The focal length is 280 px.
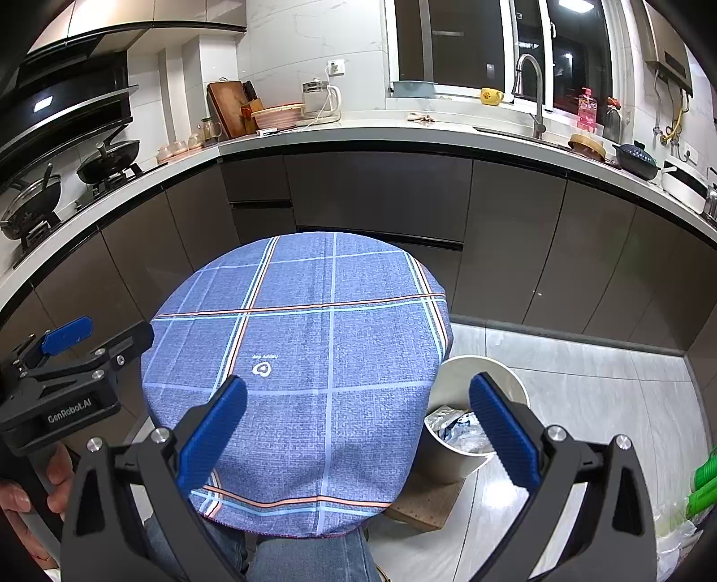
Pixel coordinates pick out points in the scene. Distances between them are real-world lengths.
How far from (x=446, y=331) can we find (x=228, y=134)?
1510 millimetres

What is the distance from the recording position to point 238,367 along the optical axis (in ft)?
1.20

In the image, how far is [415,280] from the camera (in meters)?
0.50

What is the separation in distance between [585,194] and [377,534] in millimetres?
1249

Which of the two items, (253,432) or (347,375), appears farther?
(347,375)

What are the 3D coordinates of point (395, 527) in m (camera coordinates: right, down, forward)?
(0.101, 0.655, 0.584)

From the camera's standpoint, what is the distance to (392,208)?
0.95 metres

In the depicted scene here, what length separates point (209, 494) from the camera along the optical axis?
239 millimetres

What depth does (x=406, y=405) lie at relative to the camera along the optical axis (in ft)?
1.03

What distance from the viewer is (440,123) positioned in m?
1.02

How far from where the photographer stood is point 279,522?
230 millimetres

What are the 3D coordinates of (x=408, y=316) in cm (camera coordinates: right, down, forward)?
(7.6, 2.9, 42.6)

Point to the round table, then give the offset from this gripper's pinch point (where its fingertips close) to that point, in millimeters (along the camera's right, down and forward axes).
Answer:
(313, 349), offset (-68, 38, 261)

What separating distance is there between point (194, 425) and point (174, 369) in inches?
14.89

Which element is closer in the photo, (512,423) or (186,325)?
(512,423)

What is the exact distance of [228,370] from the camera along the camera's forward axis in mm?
363

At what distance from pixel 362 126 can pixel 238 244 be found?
83.9 cm

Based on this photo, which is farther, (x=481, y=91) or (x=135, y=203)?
(x=481, y=91)

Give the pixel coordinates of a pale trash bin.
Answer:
(471, 447)
